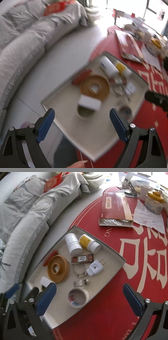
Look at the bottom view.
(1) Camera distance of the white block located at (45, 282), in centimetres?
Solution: about 19.8 centimetres
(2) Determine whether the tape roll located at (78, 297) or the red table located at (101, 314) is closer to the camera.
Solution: the red table
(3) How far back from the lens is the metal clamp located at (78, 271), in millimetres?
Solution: about 225 millimetres
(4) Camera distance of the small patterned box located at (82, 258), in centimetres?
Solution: about 22.5 centimetres
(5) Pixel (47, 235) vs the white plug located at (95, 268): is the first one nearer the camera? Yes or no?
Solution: no
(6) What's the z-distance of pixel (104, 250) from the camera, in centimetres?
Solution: about 21.9 centimetres
